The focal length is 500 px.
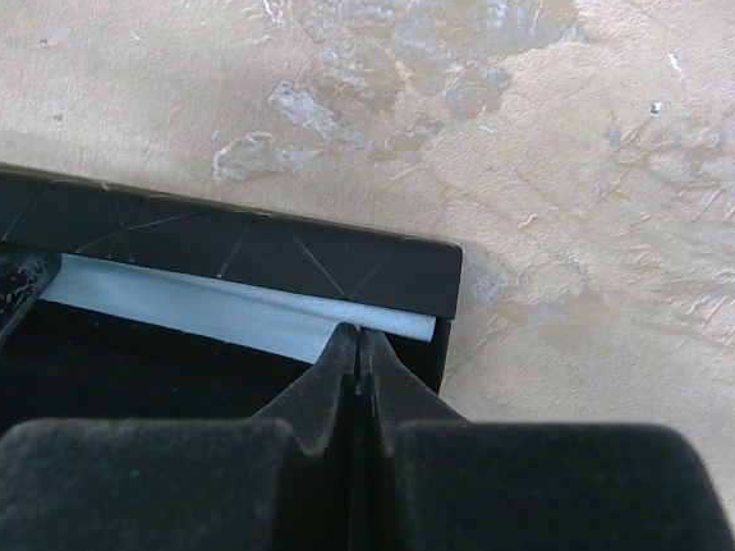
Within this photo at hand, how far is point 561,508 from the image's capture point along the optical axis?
1.21 inches

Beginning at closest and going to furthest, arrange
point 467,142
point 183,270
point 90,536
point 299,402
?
1. point 90,536
2. point 299,402
3. point 183,270
4. point 467,142

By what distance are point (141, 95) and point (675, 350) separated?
0.605 ft

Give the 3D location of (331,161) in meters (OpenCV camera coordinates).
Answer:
(-0.011, -0.035, 0.154)

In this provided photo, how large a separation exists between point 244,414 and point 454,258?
8.1 cm

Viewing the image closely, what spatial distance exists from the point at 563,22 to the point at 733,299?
98mm

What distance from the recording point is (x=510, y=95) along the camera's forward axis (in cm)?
14.8

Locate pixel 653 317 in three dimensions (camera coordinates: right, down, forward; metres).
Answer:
(0.089, 0.013, 0.155)

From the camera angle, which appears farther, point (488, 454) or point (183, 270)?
point (183, 270)

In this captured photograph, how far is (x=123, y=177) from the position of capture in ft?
0.518

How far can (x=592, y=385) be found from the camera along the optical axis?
0.524ft

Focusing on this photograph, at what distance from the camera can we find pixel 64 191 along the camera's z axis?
0.131m

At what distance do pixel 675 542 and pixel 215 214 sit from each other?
0.395 feet

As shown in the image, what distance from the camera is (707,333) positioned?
0.509 feet

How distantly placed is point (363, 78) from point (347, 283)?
2.53 inches

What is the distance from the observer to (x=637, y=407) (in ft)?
0.525

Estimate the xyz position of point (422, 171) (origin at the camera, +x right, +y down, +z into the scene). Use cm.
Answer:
(1.7, -3.1, 15.3)

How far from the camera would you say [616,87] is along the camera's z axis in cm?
14.6

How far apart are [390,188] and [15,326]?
0.384 ft

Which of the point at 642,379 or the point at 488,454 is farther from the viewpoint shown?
the point at 642,379

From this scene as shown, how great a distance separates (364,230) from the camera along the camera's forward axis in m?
0.132

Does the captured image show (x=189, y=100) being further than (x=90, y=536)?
Yes

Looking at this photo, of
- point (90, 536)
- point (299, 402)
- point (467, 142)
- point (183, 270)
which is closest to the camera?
point (90, 536)
